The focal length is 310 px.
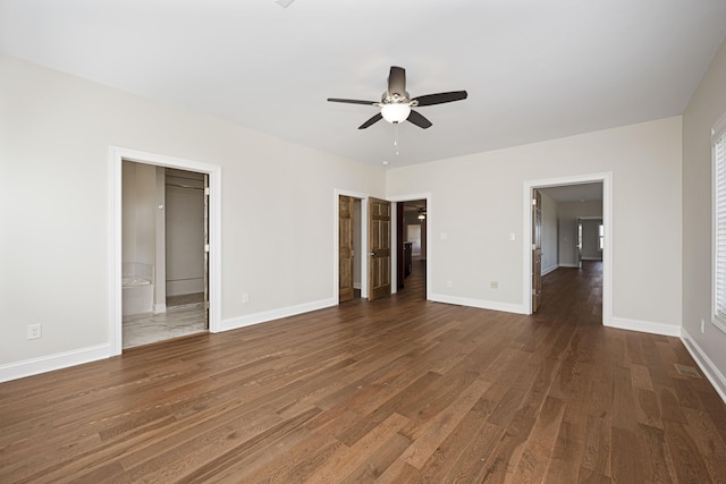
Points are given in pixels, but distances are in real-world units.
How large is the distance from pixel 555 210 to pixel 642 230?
30.1 ft

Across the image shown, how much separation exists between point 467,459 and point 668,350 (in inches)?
127

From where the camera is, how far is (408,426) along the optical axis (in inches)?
80.4

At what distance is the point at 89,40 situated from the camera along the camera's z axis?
2.47 m

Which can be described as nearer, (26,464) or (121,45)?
(26,464)

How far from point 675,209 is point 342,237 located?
4816 mm

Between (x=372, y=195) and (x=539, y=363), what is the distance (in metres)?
4.36

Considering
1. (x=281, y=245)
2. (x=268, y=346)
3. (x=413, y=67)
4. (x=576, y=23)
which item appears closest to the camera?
(x=576, y=23)

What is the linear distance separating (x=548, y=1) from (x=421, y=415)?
2.88m

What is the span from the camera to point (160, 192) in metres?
5.27

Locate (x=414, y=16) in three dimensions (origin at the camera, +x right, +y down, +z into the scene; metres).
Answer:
(0.36, -1.55, 2.14)

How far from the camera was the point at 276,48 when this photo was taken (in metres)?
2.52

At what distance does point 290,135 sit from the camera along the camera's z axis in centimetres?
464

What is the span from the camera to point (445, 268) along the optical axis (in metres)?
6.00

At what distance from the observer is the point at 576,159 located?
15.1ft

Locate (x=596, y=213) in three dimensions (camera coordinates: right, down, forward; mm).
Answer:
(9395, -1143, 12547)

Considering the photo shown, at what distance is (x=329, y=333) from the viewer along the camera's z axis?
13.2 ft

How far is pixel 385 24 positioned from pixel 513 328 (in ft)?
12.9

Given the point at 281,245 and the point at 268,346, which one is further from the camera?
the point at 281,245

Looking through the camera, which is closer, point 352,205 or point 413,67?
point 413,67

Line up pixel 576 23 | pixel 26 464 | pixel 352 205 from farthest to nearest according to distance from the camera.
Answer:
1. pixel 352 205
2. pixel 576 23
3. pixel 26 464

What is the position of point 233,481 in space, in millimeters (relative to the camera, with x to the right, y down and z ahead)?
(-657, 1210, 1574)

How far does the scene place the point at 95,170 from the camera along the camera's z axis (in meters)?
3.13
